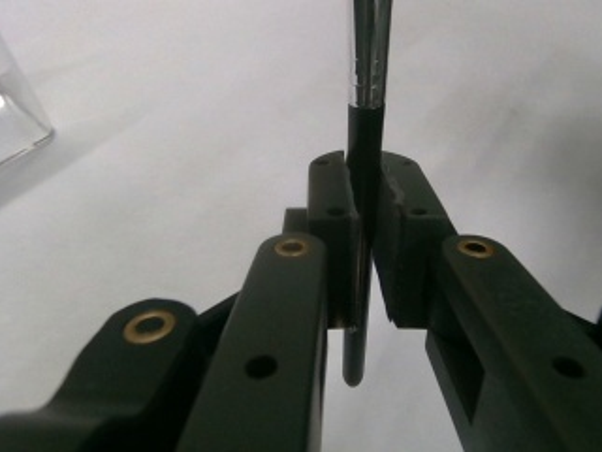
The depth at the point at (427, 257) is 3.4in.
A straight line from the point at (239, 189) to the point at (439, 234) would be 6.1in long.
The segment joining the point at (427, 257) and the point at (89, 247) has a length of 6.7in.
The camera sees the point at (239, 189) at a depth of 8.9in.
Between the point at (439, 234) and the point at (66, 177), the one that comes first in depth is the point at (439, 234).
The distance from the camera to the point at (89, 247) exceeds that to the point at (364, 48) by 4.5in.
